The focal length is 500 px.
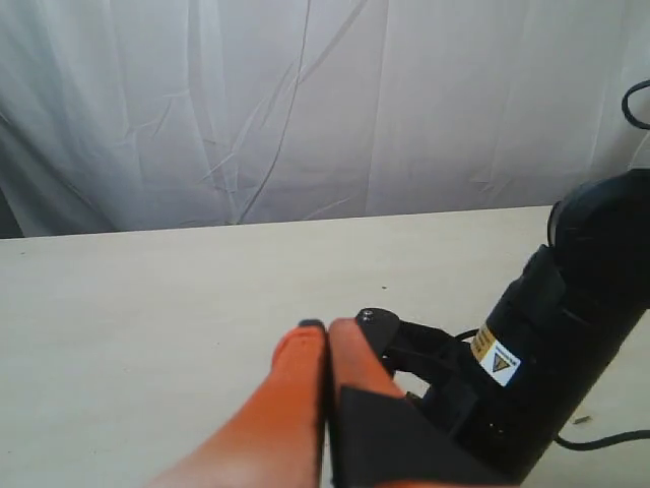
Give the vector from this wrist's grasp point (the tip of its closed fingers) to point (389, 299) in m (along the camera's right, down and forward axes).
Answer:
(0.081, 0.066, 0.506)

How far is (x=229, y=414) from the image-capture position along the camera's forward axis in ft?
1.473

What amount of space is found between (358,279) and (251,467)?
0.603 metres

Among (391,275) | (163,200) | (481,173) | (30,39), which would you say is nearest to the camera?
(391,275)

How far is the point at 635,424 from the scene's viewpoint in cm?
47.6

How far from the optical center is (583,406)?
1.613 ft

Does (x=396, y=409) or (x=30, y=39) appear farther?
(x=30, y=39)

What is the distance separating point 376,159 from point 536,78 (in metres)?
0.320

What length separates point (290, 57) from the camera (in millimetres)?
797

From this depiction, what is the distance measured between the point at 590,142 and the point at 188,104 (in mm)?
785

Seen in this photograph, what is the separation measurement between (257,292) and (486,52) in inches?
22.68

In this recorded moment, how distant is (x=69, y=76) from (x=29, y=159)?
7.94 inches

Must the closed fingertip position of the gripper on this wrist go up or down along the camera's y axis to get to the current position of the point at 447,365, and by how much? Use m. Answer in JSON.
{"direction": "down", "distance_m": 0.053}

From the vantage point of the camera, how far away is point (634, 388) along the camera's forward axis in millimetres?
518

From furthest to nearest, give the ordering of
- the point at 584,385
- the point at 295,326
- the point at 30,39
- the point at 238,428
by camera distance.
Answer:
the point at 30,39, the point at 295,326, the point at 584,385, the point at 238,428

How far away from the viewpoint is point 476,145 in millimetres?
964

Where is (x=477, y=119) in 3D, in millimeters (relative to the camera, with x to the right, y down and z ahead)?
(287, -189, 933)

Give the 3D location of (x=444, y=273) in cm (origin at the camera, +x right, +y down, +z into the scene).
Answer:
(16.7, 7.3, 68.9)

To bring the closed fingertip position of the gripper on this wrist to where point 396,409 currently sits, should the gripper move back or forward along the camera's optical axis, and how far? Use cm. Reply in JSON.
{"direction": "back", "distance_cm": 4.1}

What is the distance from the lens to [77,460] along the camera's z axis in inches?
15.74

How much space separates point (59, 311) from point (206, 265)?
17.8 cm

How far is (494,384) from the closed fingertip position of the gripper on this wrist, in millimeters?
187

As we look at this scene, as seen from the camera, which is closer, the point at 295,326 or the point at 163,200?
the point at 295,326

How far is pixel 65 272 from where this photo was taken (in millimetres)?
626

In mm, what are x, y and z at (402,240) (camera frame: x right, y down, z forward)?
(122, 29, 769)

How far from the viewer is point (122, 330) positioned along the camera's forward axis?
0.537 metres

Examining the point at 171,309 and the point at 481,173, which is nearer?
the point at 171,309
